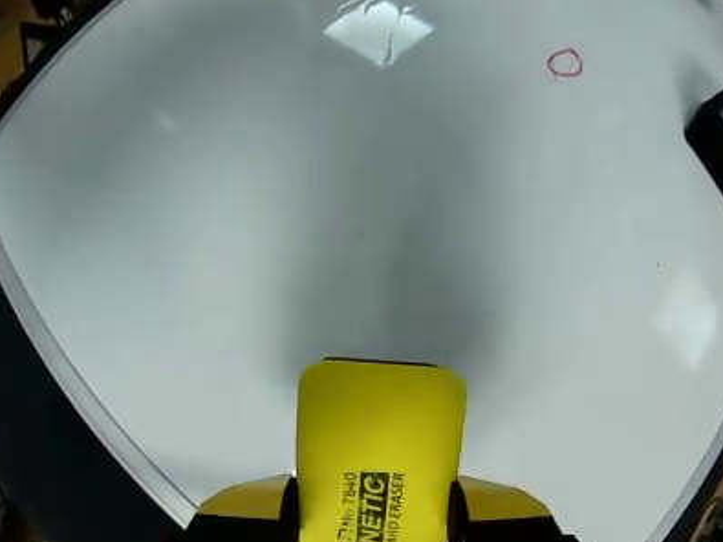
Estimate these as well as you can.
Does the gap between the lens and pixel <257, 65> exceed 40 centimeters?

No.

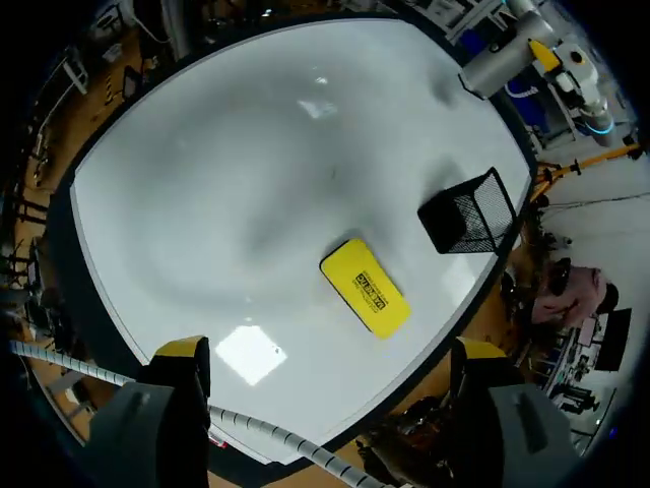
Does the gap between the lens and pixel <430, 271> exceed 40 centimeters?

No.

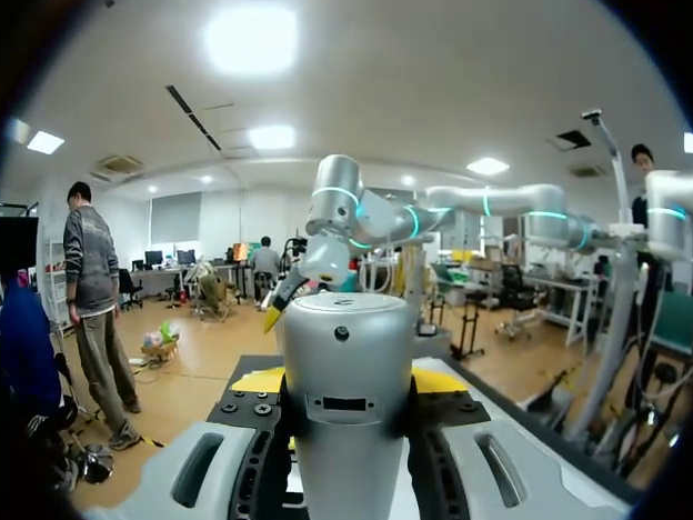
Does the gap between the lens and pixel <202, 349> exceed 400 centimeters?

No.

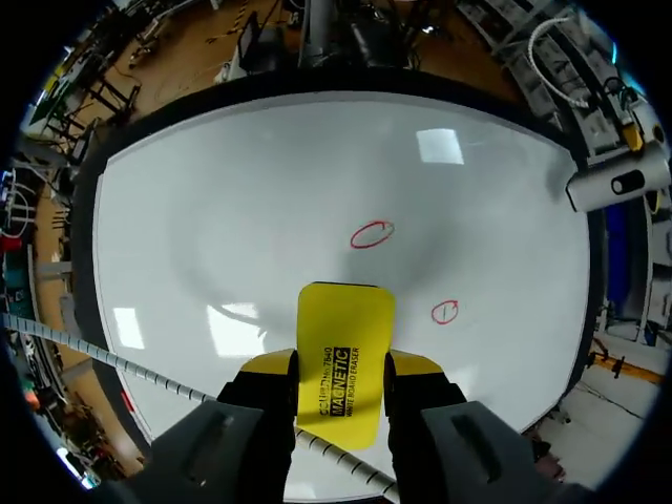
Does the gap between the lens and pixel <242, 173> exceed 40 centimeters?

No.

